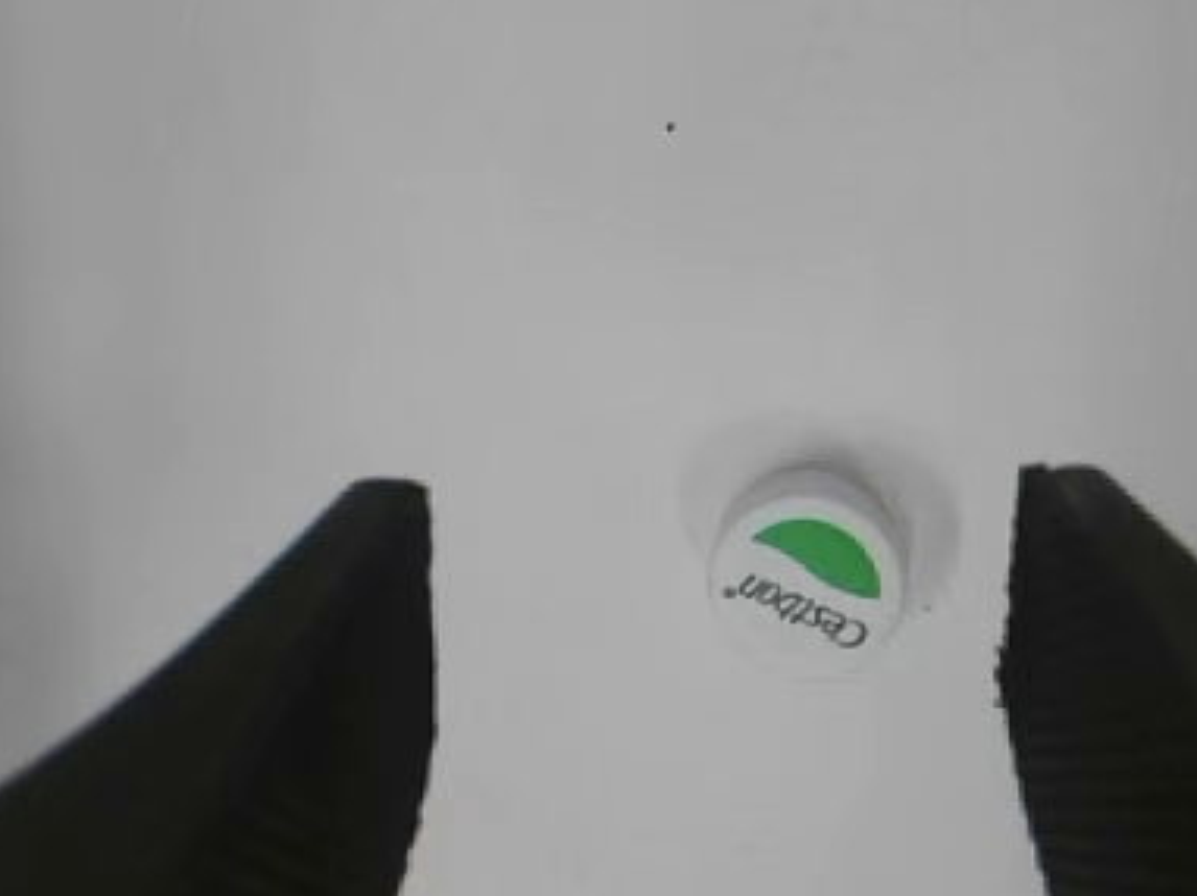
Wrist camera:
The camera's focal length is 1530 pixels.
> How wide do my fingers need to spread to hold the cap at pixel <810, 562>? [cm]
Somewhere near 3.0 cm.
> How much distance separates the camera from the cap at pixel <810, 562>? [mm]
About 238 mm.
